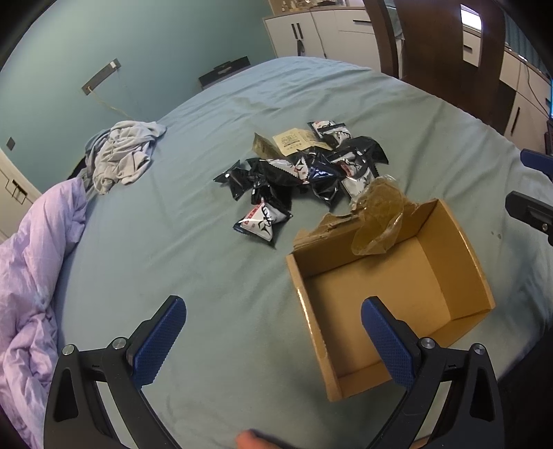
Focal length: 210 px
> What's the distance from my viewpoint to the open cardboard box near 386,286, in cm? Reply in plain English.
Along the camera's viewing axis, the open cardboard box near 386,286 is 20.6 centimeters out.
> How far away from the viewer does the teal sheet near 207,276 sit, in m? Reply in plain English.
The teal sheet near 207,276 sits 0.270 meters from the camera.
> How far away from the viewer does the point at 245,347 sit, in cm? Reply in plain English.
The point at 245,347 lies at roughly 21.2 centimeters from the camera.
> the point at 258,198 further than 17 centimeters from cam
yep
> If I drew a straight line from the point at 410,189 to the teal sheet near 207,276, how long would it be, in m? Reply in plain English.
Measured point to point, the point at 410,189 and the teal sheet near 207,276 are 0.307 meters apart.
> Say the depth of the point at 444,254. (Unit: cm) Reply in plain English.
Relative to the camera, the point at 444,254 sits at a depth of 18.0 centimeters.
